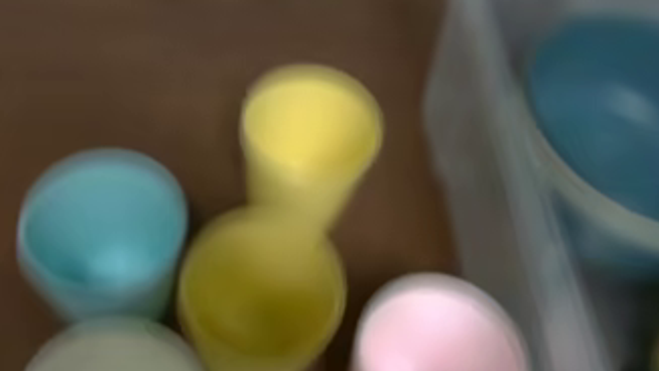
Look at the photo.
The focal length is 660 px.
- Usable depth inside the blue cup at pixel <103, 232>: 7.2 cm
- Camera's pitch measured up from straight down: 35°
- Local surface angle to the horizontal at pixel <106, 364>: 81°
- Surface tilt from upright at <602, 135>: 61°
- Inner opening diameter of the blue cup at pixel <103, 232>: 6.8 cm
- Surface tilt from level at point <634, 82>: 73°
